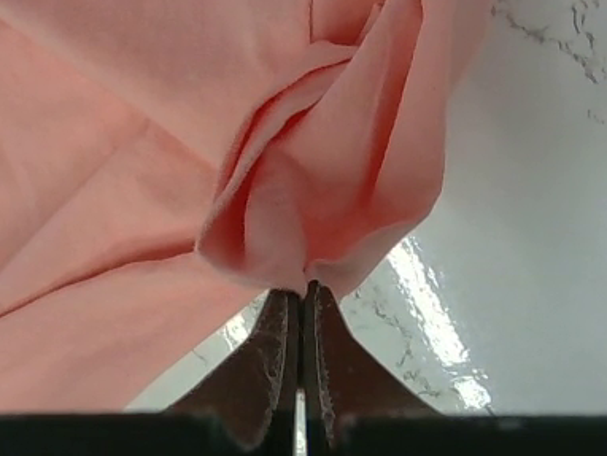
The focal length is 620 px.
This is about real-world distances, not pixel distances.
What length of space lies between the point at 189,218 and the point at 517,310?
0.122 meters

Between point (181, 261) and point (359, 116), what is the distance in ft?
0.356

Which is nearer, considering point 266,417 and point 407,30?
point 266,417

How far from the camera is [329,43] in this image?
194 mm

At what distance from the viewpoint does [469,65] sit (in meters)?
0.188

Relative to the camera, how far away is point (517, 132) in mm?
188

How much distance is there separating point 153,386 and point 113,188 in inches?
3.72

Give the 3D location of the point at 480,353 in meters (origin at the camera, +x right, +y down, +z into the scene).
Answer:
(0.061, 0.043, 0.213)

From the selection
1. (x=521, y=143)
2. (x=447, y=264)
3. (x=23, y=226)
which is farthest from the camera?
(x=23, y=226)

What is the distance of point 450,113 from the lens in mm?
195

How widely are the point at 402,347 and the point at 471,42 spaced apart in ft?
0.354

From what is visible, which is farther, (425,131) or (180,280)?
(180,280)

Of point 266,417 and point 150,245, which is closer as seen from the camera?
point 266,417

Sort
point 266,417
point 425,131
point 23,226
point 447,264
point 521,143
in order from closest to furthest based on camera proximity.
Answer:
point 266,417, point 425,131, point 521,143, point 447,264, point 23,226

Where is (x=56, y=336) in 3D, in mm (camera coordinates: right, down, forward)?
(-112, 49, 282)

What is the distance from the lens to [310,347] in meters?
0.105

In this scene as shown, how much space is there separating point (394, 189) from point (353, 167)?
0.042 ft

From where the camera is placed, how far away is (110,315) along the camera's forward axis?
0.877ft

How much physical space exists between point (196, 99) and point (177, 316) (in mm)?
92

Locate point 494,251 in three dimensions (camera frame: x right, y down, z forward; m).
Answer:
(0.062, 0.008, 0.201)

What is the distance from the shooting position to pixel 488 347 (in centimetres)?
21.1

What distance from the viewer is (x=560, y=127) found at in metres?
0.183

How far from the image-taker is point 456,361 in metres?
0.218
